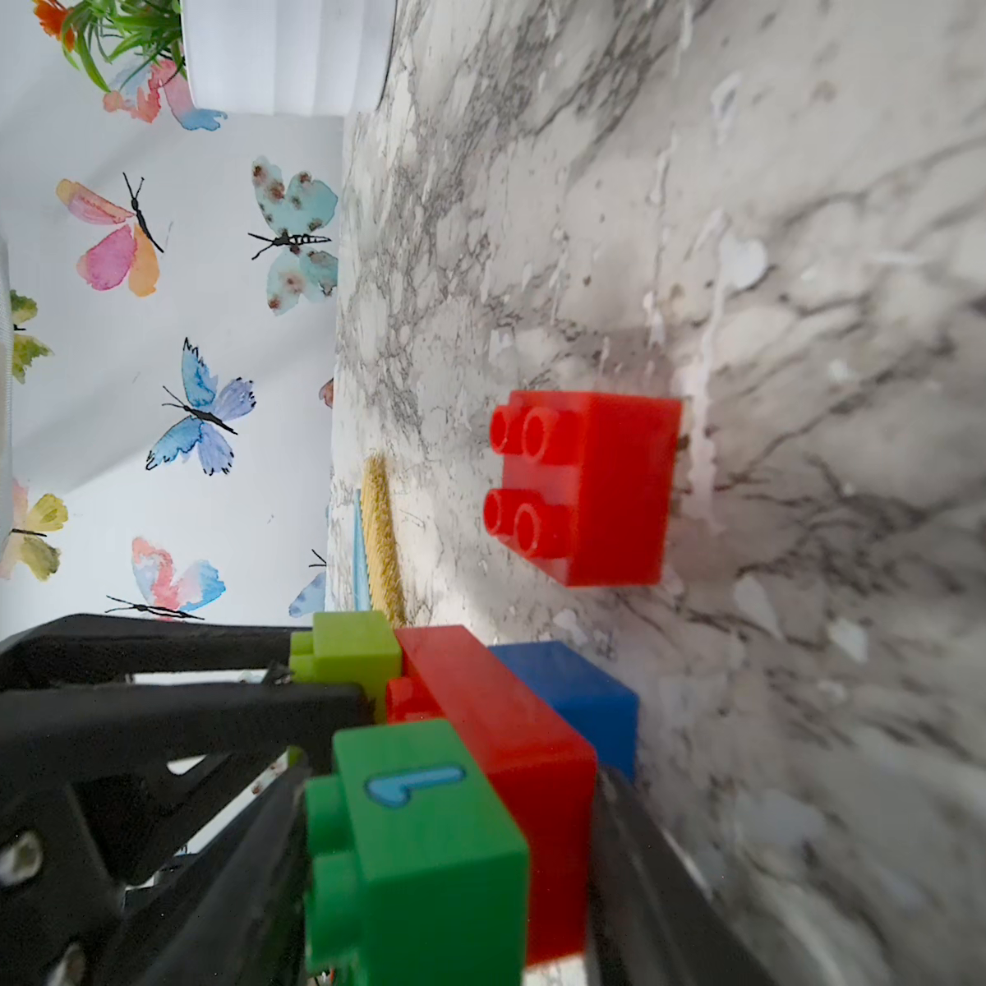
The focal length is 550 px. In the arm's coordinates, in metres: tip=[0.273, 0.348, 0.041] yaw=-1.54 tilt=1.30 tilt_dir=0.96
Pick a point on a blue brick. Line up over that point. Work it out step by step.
Blue brick: at (591, 700)
Spot straight below the gripper: (442, 805)
Offset right in the image ~ 0.002 m
Offset up in the image ~ 0.015 m
Image right, in the arm's axes = (cos(yaw), sin(yaw)) = (cos(-1.54), sin(-1.54)) = (0.031, -1.000)
Image up, in the arm's axes = (-sin(yaw), cos(yaw)) = (1.000, 0.031)
Move = offset right * image right + offset up * image up = 0.002 * (0.031, -1.000) + 0.015 * (1.000, 0.031) = (0.015, -0.002) m
Target = tip + move = (0.273, 0.348) + (0.015, -0.002) = (0.288, 0.346) m
Distance to move = sqrt(0.015**2 + (-0.002)**2) = 0.015 m
Lined up before the move (within 0.02 m)? 0.015 < 0.02, so yes
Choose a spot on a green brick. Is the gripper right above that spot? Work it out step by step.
Green brick: at (415, 905)
Spot straight below the gripper: (442, 805)
Offset right in the image ~ 0.032 m (measured in the arm's xy plane; from this camera angle, the point appears left of the landing spot)
Offset up in the image ~ 0.003 m
Image right, in the arm's axes = (cos(yaw), sin(yaw)) = (cos(-1.54), sin(-1.54)) = (0.031, -1.000)
Image up, in the arm's axes = (-sin(yaw), cos(yaw)) = (1.000, 0.031)
Move = offset right * image right + offset up * image up = 0.032 * (0.031, -1.000) + 0.003 * (1.000, 0.031) = (0.004, -0.032) m
Target = tip + move = (0.273, 0.348) + (0.004, -0.032) = (0.277, 0.316) m
Distance to move = sqrt(0.004**2 + (-0.032)**2) = 0.032 m
Lined up (within 0.02 m)? 0.032 >= 0.02, so no
